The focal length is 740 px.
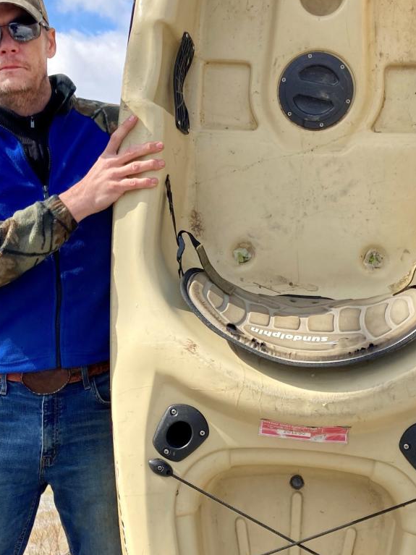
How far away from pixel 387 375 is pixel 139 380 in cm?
51

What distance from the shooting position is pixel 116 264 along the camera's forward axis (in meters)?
1.65

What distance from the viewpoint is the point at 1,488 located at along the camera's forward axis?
5.03 ft

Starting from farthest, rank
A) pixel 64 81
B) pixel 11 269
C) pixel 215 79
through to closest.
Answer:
pixel 215 79 > pixel 64 81 > pixel 11 269

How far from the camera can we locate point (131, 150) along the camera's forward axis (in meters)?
1.69

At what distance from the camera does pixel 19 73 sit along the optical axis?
1.61 meters

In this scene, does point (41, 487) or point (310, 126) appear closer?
point (41, 487)

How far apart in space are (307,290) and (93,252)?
1.96ft

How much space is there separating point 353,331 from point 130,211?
561 mm

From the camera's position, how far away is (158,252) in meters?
1.73

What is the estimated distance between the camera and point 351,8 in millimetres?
2081

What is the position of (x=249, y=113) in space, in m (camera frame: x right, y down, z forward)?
(0.11, -0.45, 2.05)

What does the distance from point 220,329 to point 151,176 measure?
0.40 m

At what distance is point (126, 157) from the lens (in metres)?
1.67

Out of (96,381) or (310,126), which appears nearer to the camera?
(96,381)

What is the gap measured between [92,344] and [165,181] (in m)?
0.44

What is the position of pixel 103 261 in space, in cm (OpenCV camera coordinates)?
(-24, -4, 168)

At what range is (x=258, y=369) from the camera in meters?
1.56

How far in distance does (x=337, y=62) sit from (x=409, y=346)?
2.89 ft

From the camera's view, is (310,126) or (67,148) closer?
(67,148)

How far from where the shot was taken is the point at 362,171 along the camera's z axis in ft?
6.55

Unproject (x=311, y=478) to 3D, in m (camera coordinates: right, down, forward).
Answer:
(0.23, 0.45, 1.63)

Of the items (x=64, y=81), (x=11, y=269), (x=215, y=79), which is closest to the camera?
(x=11, y=269)
